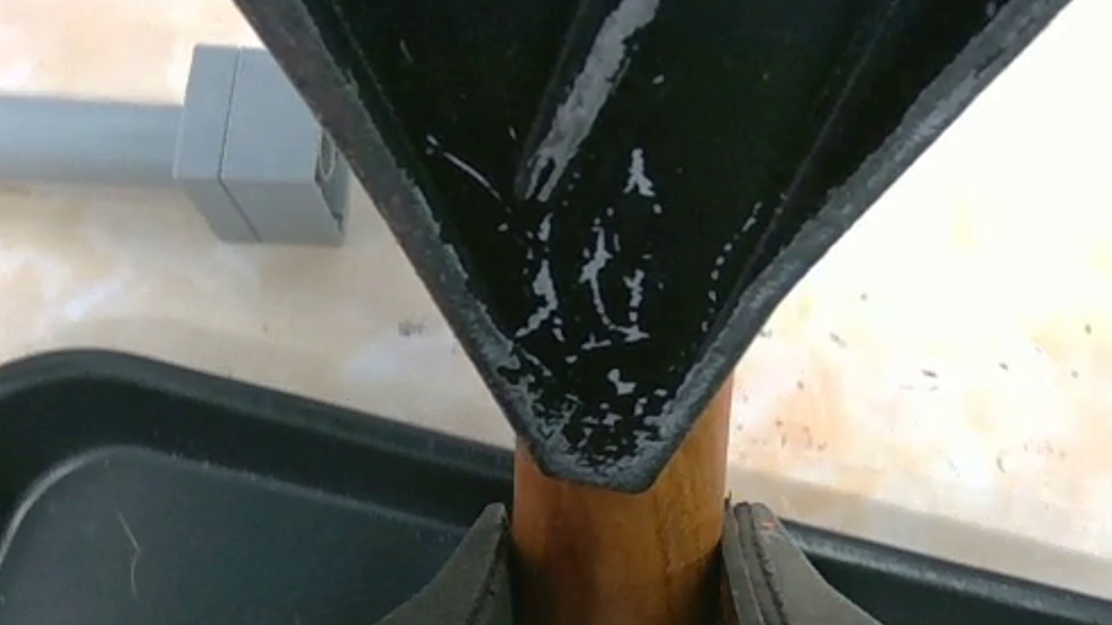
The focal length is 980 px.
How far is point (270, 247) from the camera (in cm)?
23.0
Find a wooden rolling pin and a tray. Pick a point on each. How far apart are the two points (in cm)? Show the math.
Wooden rolling pin: pixel (614, 549), depth ≈ 11.8 cm
Tray: pixel (141, 519), depth ≈ 21.1 cm
Offset across the image ≈ 10.5 cm
Depth offset = 21.1 - 11.8 = 9.3 cm
Straight-line distance = √(offset across the image² + depth offset²) = √(10.5² + 9.3²) = 14.0 cm
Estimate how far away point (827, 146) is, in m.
0.076
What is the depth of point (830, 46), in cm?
7.2
